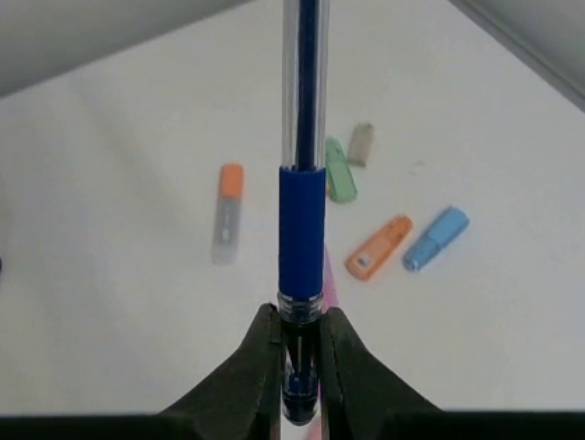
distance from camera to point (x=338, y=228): 55.9 centimetres
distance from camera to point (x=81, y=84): 68.0 centimetres
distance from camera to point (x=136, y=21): 79.3 centimetres
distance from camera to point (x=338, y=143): 61.6 centimetres
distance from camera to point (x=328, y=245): 54.9 centimetres
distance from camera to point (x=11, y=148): 62.5 centimetres
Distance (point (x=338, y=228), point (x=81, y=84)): 36.9 centimetres
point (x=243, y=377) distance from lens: 9.4 centimetres
